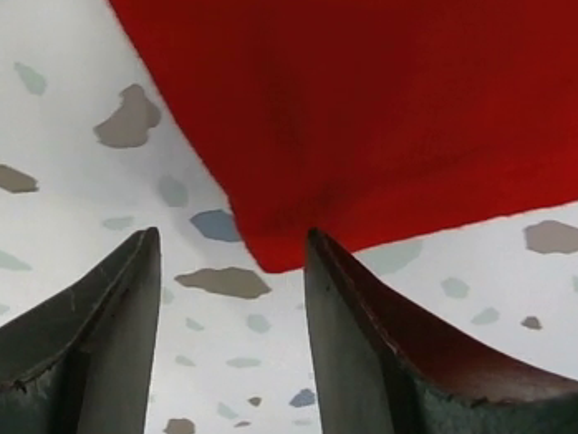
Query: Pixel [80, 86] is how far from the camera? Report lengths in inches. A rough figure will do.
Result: 5
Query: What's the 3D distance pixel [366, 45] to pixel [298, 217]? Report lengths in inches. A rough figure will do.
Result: 2
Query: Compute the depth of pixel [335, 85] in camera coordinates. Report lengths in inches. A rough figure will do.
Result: 5
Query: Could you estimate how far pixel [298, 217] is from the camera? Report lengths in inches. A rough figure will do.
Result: 6
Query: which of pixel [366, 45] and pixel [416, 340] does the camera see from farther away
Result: pixel [366, 45]
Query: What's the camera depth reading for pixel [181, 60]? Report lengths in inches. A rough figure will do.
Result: 5
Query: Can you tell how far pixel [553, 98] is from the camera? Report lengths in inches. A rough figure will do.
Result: 5
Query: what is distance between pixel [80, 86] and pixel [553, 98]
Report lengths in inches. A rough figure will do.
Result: 4
